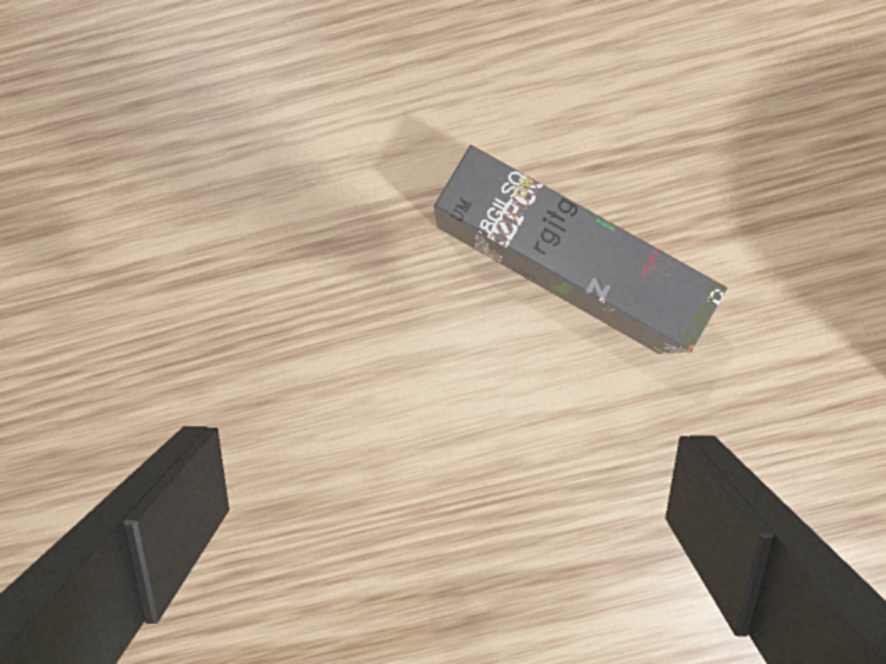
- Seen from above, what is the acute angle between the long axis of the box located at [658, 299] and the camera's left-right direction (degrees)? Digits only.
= 30
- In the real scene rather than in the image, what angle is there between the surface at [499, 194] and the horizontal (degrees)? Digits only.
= 0
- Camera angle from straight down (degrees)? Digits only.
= 4
